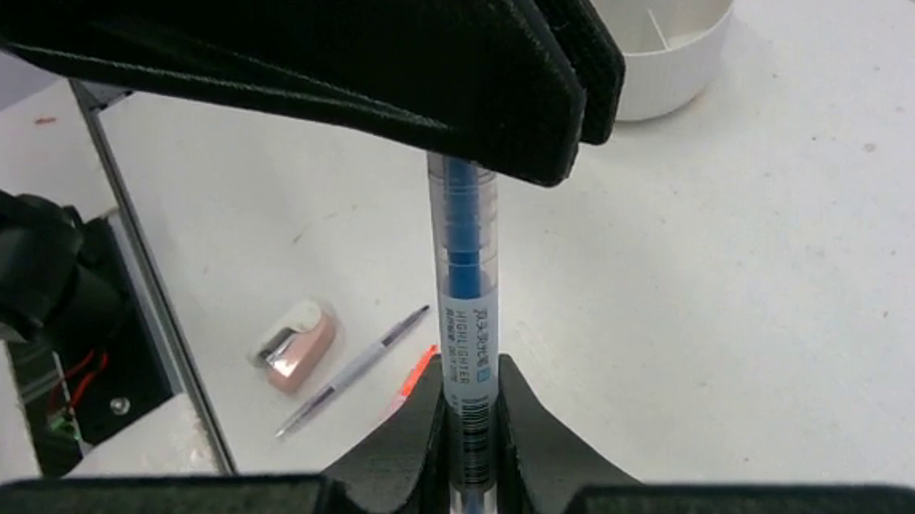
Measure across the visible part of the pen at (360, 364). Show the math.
Real size ≈ 14.3 cm
Edges: (276, 433), (428, 309)
Size in the image = √((428 − 276)² + (433 − 309)²) = 196 px
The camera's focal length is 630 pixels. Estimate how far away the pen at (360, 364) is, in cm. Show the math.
Distance from the camera = focal length × real size ÷ size in the image = 630 × 14.3 ÷ 196 = 46.0 cm
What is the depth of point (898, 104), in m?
0.500
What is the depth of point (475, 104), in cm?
7.7
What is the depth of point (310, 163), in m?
0.559
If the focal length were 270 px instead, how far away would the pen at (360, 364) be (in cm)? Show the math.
Distance from the camera = focal length × real size ÷ size in the image = 270 × 14.3 ÷ 196 = 19.7 cm
